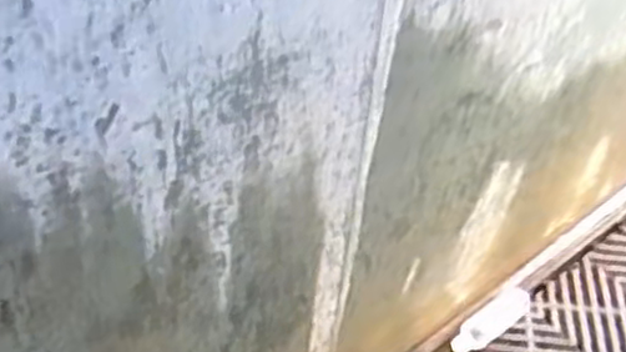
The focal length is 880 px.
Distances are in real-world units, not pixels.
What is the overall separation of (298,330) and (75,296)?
1.411ft

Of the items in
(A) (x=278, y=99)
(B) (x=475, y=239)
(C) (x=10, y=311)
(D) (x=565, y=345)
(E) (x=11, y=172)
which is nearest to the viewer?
(E) (x=11, y=172)

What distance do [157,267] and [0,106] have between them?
0.29 m

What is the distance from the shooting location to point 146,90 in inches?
28.92

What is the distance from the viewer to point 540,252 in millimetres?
1697

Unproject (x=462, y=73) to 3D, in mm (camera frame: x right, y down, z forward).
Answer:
(183, -126, 1081)

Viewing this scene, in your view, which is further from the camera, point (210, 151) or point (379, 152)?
point (379, 152)

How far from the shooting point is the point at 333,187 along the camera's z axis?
1.03 meters

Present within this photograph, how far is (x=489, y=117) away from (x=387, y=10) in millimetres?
358

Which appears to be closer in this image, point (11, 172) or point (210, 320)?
point (11, 172)

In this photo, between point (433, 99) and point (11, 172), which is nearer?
point (11, 172)

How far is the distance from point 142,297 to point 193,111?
0.22 metres

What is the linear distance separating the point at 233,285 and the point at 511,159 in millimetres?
538

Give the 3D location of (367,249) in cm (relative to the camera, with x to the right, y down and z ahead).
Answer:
(7.4, 9.9, 120.0)

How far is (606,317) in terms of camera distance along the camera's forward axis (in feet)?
5.43

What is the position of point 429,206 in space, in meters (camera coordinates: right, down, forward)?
(0.165, 0.043, 1.250)

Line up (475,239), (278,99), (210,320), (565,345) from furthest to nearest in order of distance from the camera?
(565,345) > (475,239) > (210,320) > (278,99)

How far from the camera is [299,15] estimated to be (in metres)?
0.80

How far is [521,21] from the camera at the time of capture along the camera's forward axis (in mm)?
1105

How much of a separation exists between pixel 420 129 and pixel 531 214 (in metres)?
0.55

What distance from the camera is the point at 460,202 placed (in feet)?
4.30

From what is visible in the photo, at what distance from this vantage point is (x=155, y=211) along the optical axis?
834 mm

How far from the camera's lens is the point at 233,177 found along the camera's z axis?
886 millimetres
